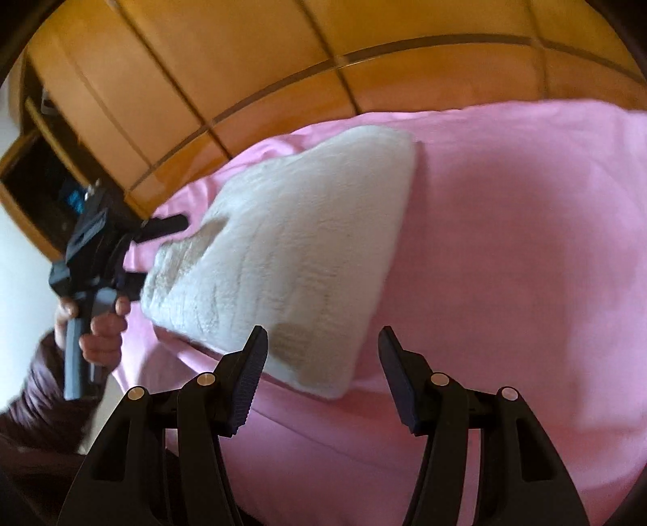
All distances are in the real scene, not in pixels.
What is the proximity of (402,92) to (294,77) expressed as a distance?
0.708 feet

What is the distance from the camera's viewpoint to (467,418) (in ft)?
0.177

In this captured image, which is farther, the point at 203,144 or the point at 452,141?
the point at 203,144

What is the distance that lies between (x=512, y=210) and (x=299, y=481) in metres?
0.281

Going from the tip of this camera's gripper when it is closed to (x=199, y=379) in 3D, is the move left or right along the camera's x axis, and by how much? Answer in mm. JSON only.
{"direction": "left", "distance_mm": 44}

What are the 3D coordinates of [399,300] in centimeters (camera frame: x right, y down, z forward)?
(5.7, 2.4, 18.4)

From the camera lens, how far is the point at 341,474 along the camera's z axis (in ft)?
0.389

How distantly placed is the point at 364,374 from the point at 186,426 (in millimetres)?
131

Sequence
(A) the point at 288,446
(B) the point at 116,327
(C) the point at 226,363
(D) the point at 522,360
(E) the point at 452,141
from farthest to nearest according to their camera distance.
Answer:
(E) the point at 452,141
(B) the point at 116,327
(A) the point at 288,446
(D) the point at 522,360
(C) the point at 226,363

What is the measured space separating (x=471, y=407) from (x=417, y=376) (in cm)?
2.3

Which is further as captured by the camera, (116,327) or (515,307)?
(116,327)

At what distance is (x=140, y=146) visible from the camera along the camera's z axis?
1.958 ft

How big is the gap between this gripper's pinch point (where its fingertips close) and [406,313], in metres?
0.076

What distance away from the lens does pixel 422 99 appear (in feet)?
1.194

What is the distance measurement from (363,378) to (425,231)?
0.136 m

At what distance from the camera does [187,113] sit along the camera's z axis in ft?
1.593

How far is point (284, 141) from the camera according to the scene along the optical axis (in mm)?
467

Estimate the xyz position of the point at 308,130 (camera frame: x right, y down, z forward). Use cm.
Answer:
(-3.5, -30.1, 48.1)

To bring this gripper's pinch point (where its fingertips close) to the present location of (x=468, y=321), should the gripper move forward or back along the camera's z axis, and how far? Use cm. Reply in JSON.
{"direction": "forward", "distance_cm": 2.4}

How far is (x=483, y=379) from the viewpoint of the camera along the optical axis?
0.127 m

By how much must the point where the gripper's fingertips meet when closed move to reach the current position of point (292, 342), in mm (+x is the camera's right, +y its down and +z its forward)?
(-20, 7, 15)

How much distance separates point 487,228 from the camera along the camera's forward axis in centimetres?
18.2

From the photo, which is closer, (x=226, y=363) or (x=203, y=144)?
(x=226, y=363)

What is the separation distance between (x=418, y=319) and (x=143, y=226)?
0.776 feet

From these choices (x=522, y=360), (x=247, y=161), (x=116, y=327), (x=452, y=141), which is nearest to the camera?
(x=522, y=360)

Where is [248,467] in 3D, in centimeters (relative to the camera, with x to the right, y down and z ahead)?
(-5.8, 15.2, 14.0)

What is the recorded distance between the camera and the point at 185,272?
0.626 ft
